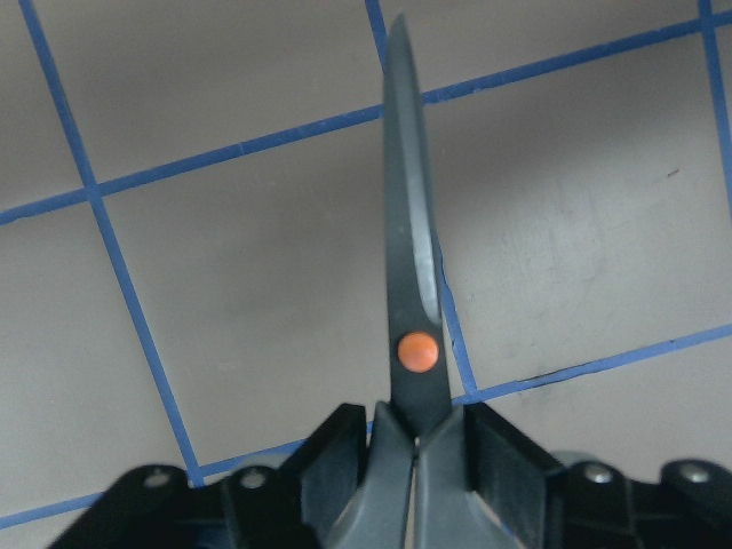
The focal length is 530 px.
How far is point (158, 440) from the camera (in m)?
0.428
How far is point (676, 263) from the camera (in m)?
0.416
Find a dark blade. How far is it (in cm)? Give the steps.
Pixel: (420, 395)
Edge pixels: (391, 31), (423, 433)
Apparent size = sqrt((423 - 391)^2 + (433 - 31)^2) = 403 px
Actual size ≈ 10.0 cm
Distance from the camera = focal length * actual size / apparent size = 530 * 10.0 / 403 = 13.2 cm
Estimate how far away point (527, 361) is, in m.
0.424
